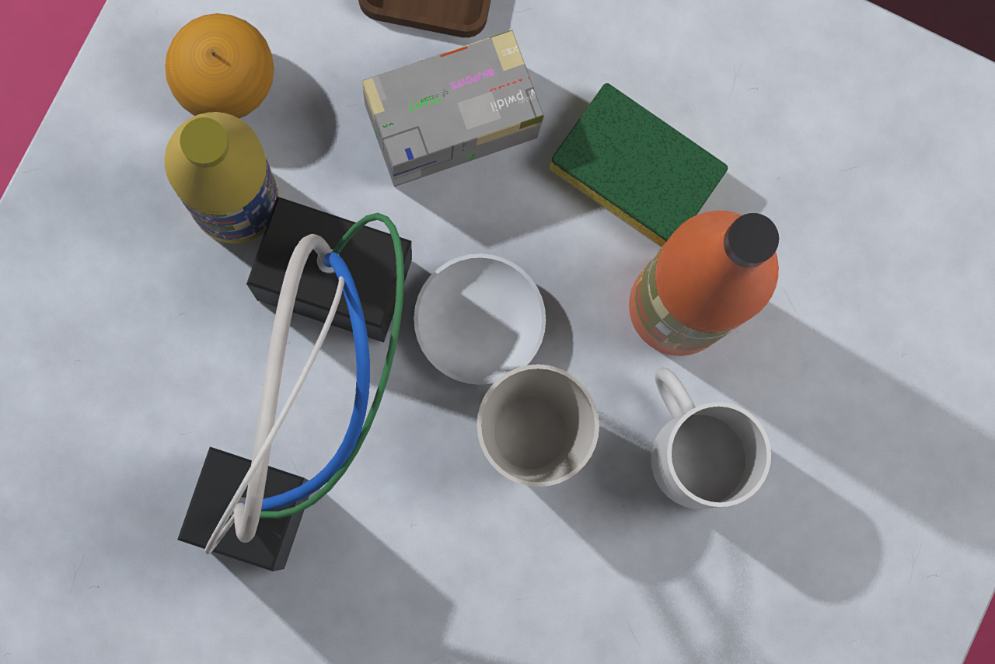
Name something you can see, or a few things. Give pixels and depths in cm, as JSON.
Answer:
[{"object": "bowl", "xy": [479, 318], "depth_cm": 133.9}, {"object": "bottle", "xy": [706, 281], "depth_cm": 112.7}]

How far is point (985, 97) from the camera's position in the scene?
1.381 meters

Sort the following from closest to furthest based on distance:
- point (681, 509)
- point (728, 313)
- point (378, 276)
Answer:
point (728, 313) < point (378, 276) < point (681, 509)

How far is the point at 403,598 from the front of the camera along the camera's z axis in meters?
1.317

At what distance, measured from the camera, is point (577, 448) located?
1.284 m

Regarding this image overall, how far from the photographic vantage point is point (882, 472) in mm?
1344

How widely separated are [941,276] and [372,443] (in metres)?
0.448

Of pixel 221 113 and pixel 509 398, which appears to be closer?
pixel 221 113

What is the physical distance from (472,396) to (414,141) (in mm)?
195

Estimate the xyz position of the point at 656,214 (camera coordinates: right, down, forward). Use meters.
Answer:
(0.117, -0.086, 1.325)

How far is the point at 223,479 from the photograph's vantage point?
121.0cm

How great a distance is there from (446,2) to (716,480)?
0.414 m

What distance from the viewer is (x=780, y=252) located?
1360 millimetres

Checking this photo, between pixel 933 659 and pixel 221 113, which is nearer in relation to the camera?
pixel 221 113

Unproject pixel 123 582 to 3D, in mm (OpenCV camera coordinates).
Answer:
(-272, 182, 1309)

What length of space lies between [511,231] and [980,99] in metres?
0.376

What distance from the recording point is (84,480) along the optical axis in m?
1.316

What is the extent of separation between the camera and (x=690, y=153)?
133.2 cm
